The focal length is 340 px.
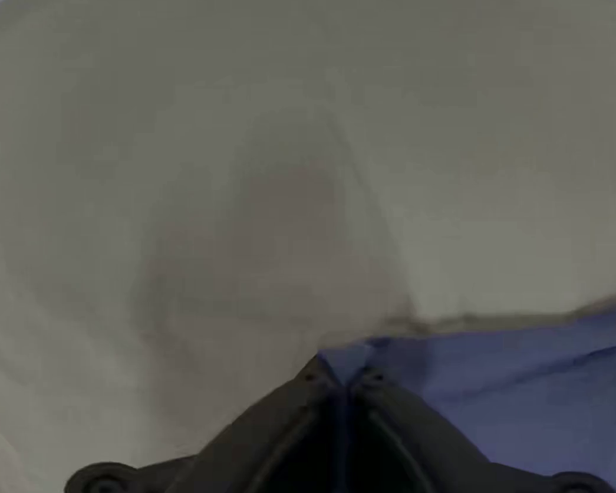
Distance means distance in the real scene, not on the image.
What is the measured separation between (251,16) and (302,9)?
0.158 ft

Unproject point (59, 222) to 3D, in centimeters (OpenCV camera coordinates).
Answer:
(-14.7, -1.1, 16.4)

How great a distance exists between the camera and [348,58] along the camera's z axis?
21.8 cm

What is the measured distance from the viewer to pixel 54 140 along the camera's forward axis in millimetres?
192

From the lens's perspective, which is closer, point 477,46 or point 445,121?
point 445,121

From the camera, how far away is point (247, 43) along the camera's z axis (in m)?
0.23

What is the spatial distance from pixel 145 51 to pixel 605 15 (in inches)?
28.37

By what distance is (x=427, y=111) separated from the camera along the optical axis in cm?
19.2

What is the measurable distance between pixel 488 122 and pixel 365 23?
0.14m

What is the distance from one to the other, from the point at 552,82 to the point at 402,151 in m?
0.18

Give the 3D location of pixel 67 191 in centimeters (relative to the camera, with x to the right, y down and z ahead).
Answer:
(-15.0, -3.0, 17.2)

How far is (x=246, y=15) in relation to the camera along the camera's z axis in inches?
9.97

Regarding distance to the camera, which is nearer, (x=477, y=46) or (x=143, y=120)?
(x=143, y=120)

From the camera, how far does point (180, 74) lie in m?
0.21

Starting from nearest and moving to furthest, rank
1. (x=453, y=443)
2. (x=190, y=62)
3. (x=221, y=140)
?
1. (x=453, y=443)
2. (x=221, y=140)
3. (x=190, y=62)

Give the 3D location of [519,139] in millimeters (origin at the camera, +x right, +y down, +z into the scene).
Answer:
(139, -69, 183)

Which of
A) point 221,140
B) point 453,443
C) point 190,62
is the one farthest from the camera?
point 190,62

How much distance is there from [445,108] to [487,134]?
3.3cm

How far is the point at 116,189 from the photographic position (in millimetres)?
173

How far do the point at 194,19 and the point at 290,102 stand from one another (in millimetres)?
168

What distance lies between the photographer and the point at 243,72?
0.21 m

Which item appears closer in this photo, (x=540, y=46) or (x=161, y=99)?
(x=161, y=99)

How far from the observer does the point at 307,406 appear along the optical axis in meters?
0.08
